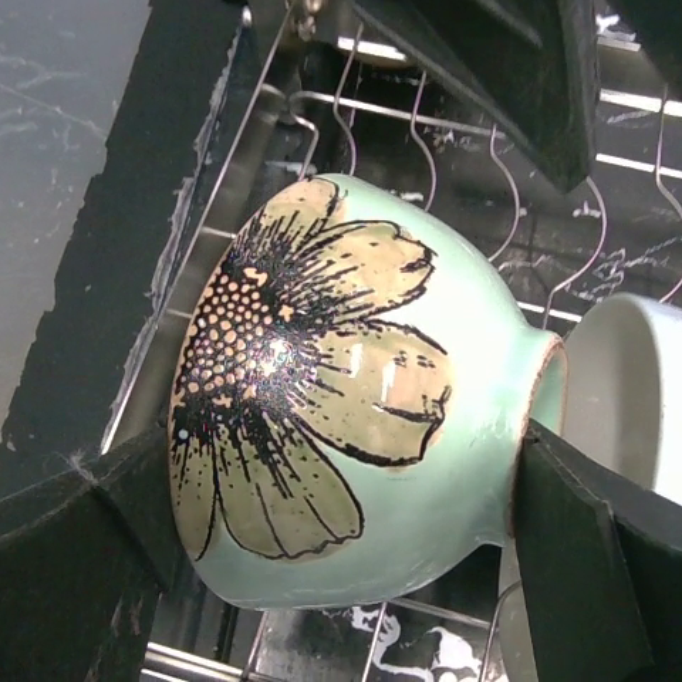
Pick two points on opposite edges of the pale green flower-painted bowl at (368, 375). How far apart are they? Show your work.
Real size ≈ 8.9 cm
Edges: (261, 606), (446, 226)
Size in pixels = √((446 − 261)² + (606 − 226)²) = 423 px
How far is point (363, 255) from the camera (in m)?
0.126
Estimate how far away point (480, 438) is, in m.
0.123
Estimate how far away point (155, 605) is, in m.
0.101
